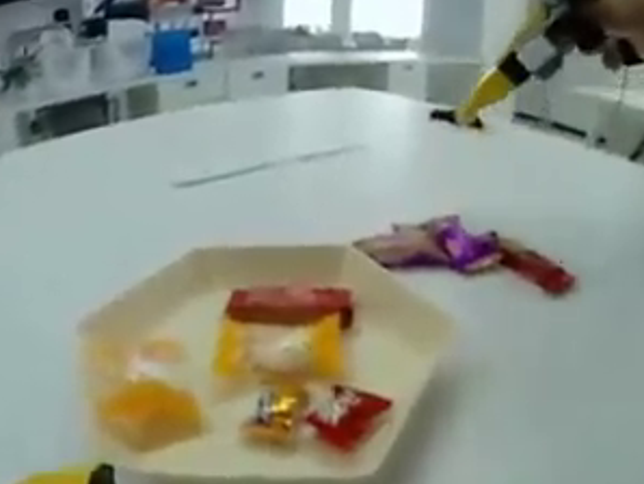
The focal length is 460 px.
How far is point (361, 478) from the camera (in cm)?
17.5
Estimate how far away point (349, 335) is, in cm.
28.5
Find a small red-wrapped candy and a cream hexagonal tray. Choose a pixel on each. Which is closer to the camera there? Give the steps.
Small red-wrapped candy: pixel (349, 415), depth ≈ 21.1 cm
Cream hexagonal tray: pixel (400, 338), depth ≈ 28.1 cm
Comparison: 21.1 < 28.1
Closer: small red-wrapped candy
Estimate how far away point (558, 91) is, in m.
4.365
